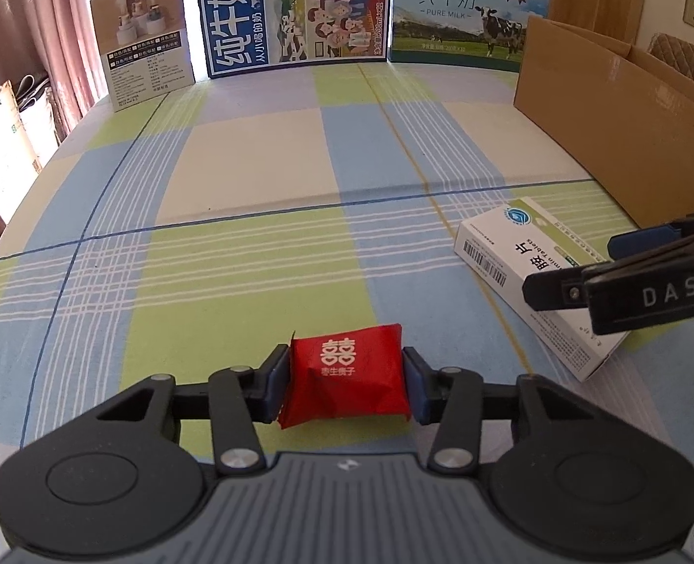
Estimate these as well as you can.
> For this image, determine the depth of the checked tablecloth at (266, 159).
[A] 155 mm [B] 304 mm
[B] 304 mm
> For this image, determine the depth of the spot at (626, 140).
[A] 1452 mm [B] 794 mm [C] 237 mm [D] 434 mm
[C] 237 mm
> For this image, determine the depth of the spot at (194, 439).
[A] 254 mm [B] 150 mm [C] 89 mm [D] 52 mm
[B] 150 mm
